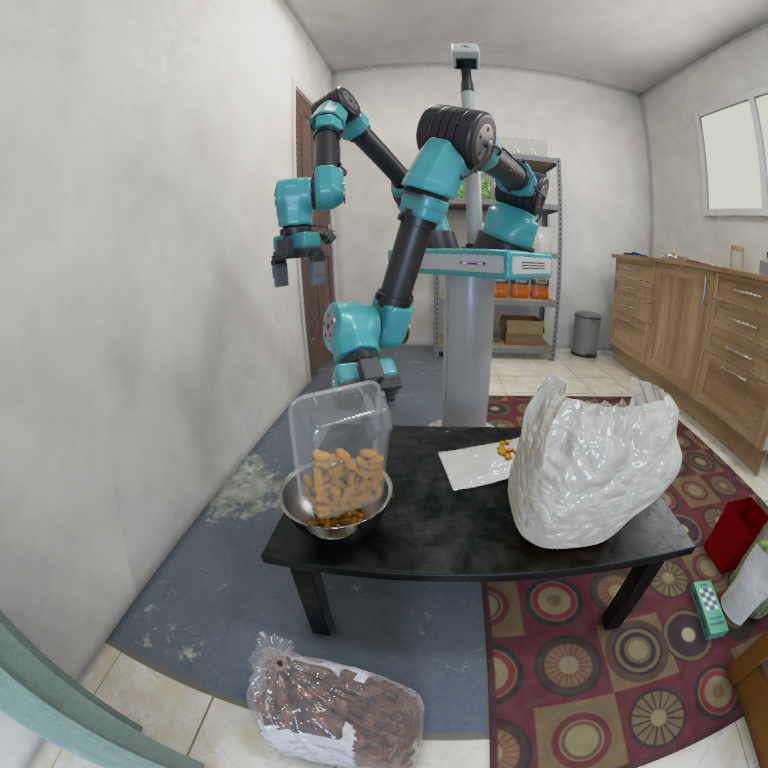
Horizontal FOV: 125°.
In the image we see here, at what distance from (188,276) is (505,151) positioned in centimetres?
102.7

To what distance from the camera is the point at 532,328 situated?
102.14 inches

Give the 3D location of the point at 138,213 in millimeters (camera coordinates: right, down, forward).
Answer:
(-699, -486, 751)

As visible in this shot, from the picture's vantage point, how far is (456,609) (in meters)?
0.756

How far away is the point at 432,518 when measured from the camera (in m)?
0.636

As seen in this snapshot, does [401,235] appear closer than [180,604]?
Yes

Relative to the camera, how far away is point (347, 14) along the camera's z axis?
1.405 m

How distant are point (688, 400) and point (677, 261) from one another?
0.832 metres

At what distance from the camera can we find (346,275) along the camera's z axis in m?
2.962

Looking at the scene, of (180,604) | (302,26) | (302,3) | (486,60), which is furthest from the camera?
(486,60)

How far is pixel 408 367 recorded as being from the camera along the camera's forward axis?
253.6 centimetres

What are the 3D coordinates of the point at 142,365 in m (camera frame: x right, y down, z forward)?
(-0.693, -0.053, 0.848)

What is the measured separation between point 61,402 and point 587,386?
101.50 inches

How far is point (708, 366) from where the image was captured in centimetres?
132.3

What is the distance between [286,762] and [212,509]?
909 mm

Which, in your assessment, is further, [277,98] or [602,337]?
[602,337]

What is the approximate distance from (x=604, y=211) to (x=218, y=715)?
3.761 metres

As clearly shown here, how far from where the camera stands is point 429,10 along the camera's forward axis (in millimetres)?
1365

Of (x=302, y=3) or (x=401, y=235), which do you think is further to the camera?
(x=302, y=3)

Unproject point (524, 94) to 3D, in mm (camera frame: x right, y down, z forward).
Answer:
(1211, -2494, 2143)

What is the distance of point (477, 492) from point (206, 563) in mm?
826

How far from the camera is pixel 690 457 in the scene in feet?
3.940

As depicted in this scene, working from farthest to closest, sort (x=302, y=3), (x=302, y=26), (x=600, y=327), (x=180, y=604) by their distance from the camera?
1. (x=600, y=327)
2. (x=302, y=26)
3. (x=302, y=3)
4. (x=180, y=604)
